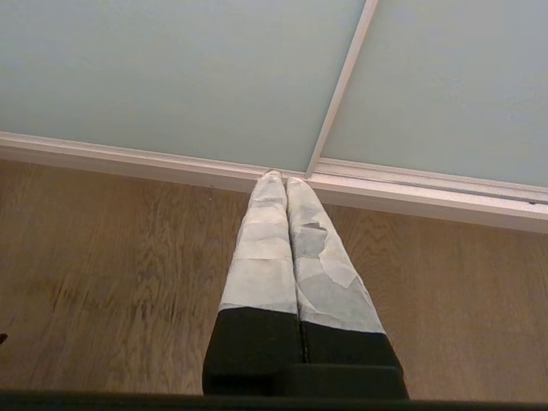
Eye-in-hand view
How far back from the lens is point (532, 59)? In centimetres, please. Answer in a sentence. Answer: The picture puts point (532, 59) at a depth of 48.7 cm.
Point (27, 121) — depth? In centimetres, please. Answer in a sentence. Answer: Point (27, 121) lies at roughly 69.3 cm from the camera.
Which one is more distant from the lens: point (216, 282) or point (409, 214)? Answer in a sentence. Answer: Between point (216, 282) and point (409, 214), the object deeper in the scene is point (409, 214).
Could you work out the distance between point (172, 388) and point (532, 59)? In centimetres, please. Answer in a sentence. Answer: Measured point to point, point (172, 388) and point (532, 59) are 72.3 cm apart.
I want to know how far point (228, 177) is from the camera. In centimetres, please. Answer in a sentence. Answer: Seen from the camera, point (228, 177) lies at a depth of 78.1 cm.
I want to know how far point (409, 214) is from point (228, 177). In centimetres, please. Answer in a sentence. Answer: Measured in 3D, the distance from point (409, 214) to point (228, 177) is 41.4 cm.
